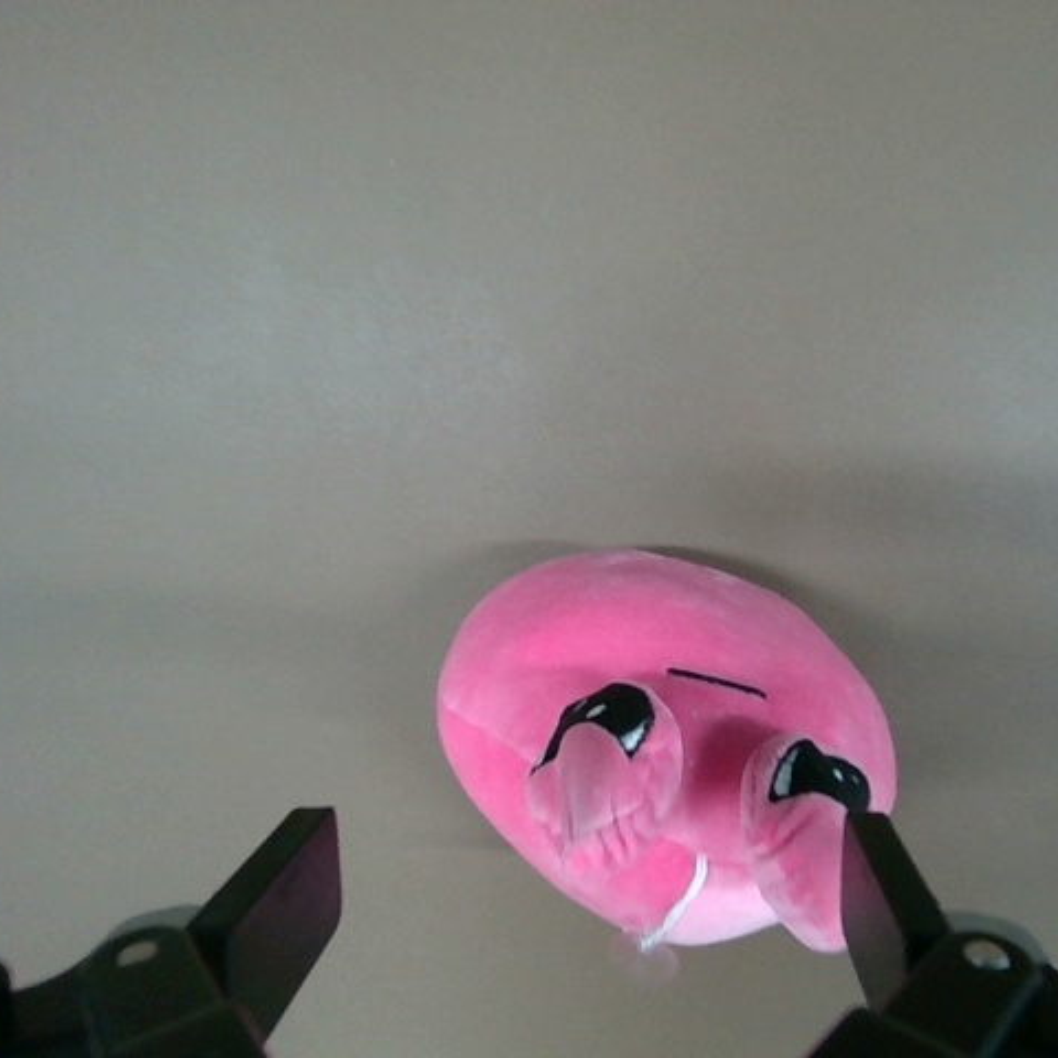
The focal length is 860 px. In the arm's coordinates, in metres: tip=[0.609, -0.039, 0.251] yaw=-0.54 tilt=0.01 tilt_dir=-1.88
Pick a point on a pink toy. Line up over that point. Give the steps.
Pink toy: at (660, 728)
Going straight down, the gripper lands at: (607, 726)
Gap right in the image ≈ 0.015 m
Gap up in the image ≈ -0.004 m
Image right, in the arm's axes = (cos(yaw), sin(yaw)) = (cos(-0.54), sin(-0.54)) = (0.858, -0.514)
Image up, in the arm's axes = (-sin(yaw), cos(yaw)) = (0.514, 0.858)
Move = gap right · image right + gap up · image up = 0.015 · (0.858, -0.514) + (-0.004) · (0.514, 0.858) = (0.011, -0.011) m
New position = tip + move = (0.609, -0.039) + (0.011, -0.011) = (0.620, -0.050) m
Length of the move = √(0.011² + (-0.011)²) = 0.016 m
Lined up before moving (within 0.02 m)? 0.016 < 0.02, so yes
